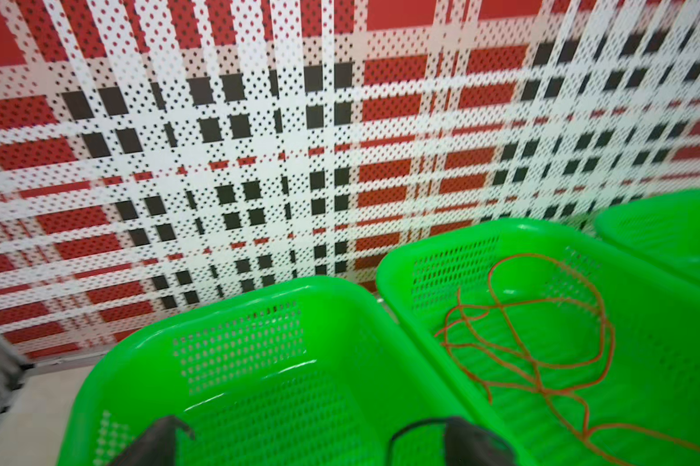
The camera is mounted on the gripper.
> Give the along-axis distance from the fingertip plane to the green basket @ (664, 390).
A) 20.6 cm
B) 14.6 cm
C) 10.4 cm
B
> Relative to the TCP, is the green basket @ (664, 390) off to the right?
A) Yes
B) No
A
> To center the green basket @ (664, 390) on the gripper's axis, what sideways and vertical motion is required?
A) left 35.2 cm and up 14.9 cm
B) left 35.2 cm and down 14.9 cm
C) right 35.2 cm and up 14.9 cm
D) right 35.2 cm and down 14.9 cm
D
